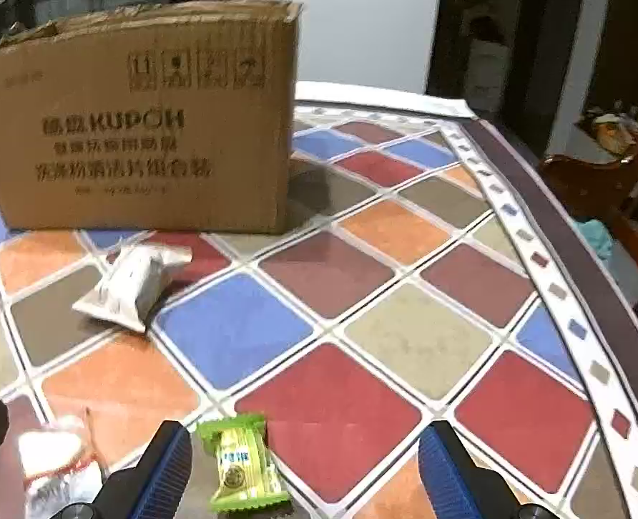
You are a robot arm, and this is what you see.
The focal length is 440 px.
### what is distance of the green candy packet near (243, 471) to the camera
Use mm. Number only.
157

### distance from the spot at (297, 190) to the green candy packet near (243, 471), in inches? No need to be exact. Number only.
10

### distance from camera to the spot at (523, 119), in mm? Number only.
2894

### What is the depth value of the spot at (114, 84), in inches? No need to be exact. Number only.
9

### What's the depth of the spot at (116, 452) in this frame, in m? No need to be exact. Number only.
0.17

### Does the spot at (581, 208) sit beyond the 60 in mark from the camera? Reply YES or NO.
NO

